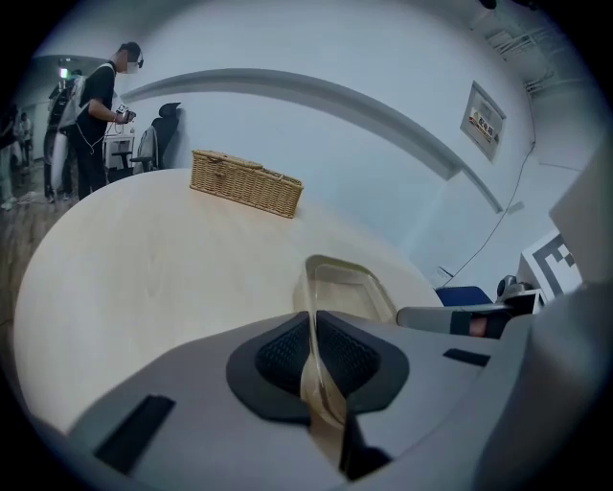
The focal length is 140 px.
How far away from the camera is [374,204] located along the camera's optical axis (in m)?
1.028

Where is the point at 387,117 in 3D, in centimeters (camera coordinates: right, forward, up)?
(55.0, 73.3, 86.9)

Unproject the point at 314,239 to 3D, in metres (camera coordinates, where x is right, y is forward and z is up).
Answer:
(0.016, 0.331, 0.009)

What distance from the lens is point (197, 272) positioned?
14.2 centimetres

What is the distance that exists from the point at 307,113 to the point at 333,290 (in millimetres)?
1178

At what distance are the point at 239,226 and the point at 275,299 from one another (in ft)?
0.529

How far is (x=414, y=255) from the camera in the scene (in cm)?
112.8

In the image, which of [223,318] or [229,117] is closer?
[223,318]

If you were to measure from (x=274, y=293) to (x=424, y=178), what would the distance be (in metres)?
1.295

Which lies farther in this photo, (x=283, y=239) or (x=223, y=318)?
(x=283, y=239)

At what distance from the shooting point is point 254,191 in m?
0.328

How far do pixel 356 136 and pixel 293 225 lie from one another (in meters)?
0.941

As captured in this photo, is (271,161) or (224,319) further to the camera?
(271,161)

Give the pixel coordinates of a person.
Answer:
[97,106]

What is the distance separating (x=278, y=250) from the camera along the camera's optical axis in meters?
0.241

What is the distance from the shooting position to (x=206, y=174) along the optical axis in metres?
0.292

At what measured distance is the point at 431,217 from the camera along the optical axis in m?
0.971

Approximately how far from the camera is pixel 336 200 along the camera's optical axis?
41.85 inches
